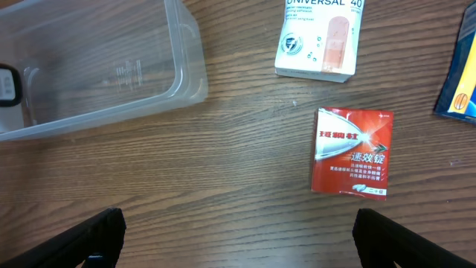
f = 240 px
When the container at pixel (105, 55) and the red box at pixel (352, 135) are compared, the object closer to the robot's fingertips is the red box.
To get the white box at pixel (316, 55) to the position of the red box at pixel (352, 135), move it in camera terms 1 inch to the right, 3 inches down and 0 inches back.
